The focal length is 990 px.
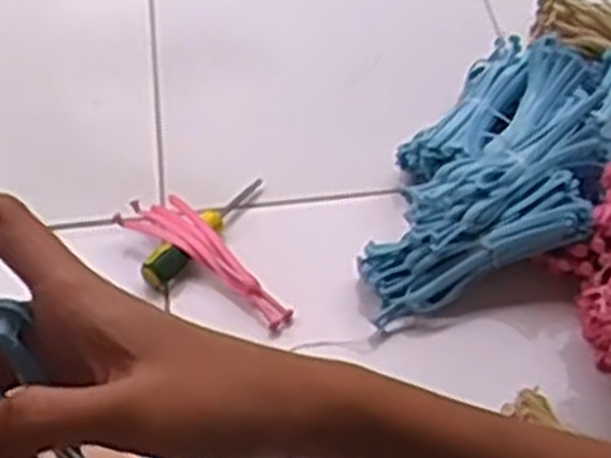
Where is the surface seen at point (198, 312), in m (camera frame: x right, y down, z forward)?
(-0.095, 0.075, 0.887)

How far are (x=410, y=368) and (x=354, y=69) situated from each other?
0.468 m

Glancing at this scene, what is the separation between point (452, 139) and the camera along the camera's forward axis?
936 mm

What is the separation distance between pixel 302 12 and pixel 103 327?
934mm

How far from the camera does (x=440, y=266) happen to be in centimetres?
86.0

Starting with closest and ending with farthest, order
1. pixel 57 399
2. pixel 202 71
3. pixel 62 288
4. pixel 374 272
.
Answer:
pixel 57 399, pixel 62 288, pixel 374 272, pixel 202 71

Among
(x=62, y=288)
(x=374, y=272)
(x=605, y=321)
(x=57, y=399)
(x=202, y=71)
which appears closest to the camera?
(x=57, y=399)

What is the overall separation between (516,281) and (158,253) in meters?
0.320

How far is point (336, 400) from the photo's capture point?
0.302 m

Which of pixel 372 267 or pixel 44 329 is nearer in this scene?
pixel 44 329

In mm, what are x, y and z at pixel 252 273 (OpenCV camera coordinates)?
(-48, 40, 889)

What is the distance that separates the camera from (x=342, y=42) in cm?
118.2

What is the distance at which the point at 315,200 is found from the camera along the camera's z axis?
3.179 ft

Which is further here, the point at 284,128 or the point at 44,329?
the point at 284,128

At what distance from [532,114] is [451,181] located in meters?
0.120

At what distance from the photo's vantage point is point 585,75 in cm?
95.8

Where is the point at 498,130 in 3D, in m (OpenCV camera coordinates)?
(0.185, -0.095, 0.940)

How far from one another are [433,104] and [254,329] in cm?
45.2

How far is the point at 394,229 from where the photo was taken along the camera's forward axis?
0.916m

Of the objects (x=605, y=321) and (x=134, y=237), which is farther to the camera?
(x=134, y=237)

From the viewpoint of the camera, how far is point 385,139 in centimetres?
125.1

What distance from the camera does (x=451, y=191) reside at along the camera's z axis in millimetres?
866

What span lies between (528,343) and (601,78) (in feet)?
0.919
